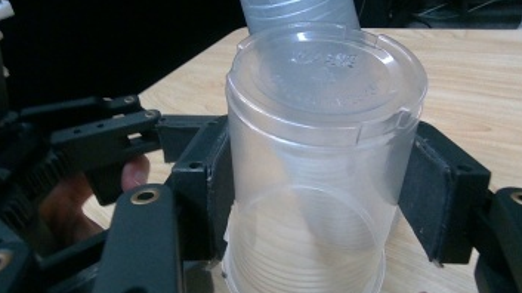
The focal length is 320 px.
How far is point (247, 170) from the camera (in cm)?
7.7
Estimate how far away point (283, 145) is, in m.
0.07
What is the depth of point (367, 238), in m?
0.08
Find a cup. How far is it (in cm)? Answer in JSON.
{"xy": [327, 82], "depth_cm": 7.6}
